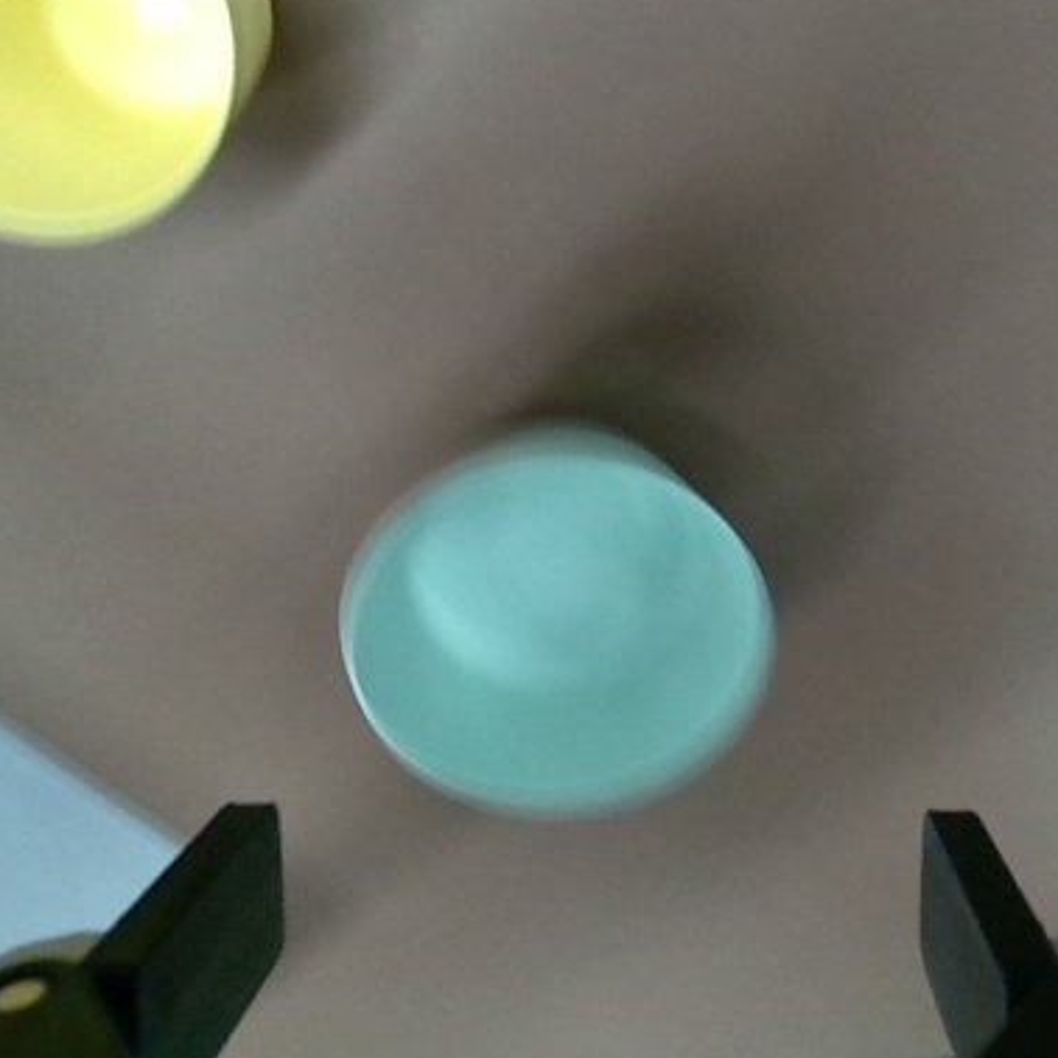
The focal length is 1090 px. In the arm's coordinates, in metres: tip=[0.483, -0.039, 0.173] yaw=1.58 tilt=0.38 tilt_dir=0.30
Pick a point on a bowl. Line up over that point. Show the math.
Bowl: at (555, 619)
Going straight down, the gripper lands at: (571, 385)
Offset right in the picture ≈ -0.010 m
Offset up in the picture ≈ -0.075 m
Picture right, in the arm's axes = (cos(yaw), sin(yaw)) = (cos(1.58), sin(1.58)) = (-0.009, 1.000)
Picture up, in the arm's axes = (-sin(yaw), cos(yaw)) = (-1.000, -0.009)
Move = offset right · picture right + offset up · picture up = -0.010 · (-0.009, 1.000) + (-0.075) · (-1.000, -0.009) = (0.075, -0.009) m
New position = tip + move = (0.483, -0.039) + (0.075, -0.009) = (0.558, -0.048) m
Length of the move = √(0.075² + (-0.009)²) = 0.076 m
Lined up to begin with (within 0.02 m)? 0.076 ≥ 0.02, so no
